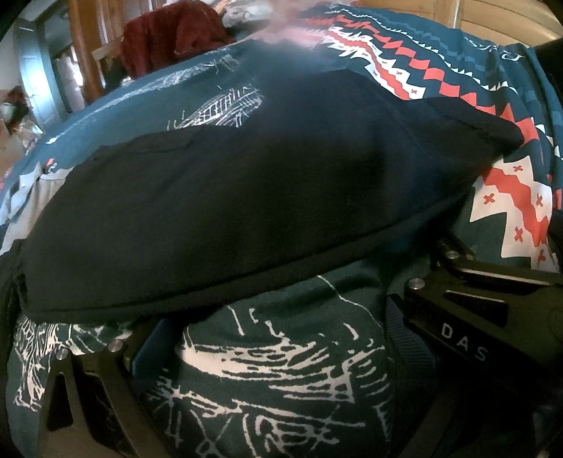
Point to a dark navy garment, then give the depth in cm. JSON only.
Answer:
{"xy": [249, 205], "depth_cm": 10.5}

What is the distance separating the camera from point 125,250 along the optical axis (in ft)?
0.325

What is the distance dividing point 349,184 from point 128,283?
11.6 centimetres

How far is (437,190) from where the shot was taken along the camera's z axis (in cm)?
10.0

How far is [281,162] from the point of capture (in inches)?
4.71

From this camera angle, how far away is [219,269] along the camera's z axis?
0.298ft

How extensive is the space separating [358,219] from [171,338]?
0.318 feet

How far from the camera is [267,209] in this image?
0.104 m

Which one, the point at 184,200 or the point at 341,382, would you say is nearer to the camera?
the point at 341,382

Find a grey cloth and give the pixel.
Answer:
(38, 195)

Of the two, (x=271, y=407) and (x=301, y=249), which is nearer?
(x=271, y=407)

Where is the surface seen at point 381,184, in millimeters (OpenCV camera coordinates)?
(50, -22, 106)

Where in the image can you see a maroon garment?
(172, 38)

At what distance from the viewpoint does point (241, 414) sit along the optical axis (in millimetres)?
62

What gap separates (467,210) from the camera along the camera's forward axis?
4.05 inches

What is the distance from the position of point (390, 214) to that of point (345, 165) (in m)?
0.036

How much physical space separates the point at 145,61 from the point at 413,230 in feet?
2.138

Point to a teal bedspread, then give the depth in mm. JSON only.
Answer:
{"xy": [287, 373], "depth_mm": 74}

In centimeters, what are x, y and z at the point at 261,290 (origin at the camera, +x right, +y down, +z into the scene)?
(-0.8, 2.4, 8.9)

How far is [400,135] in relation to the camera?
0.407ft
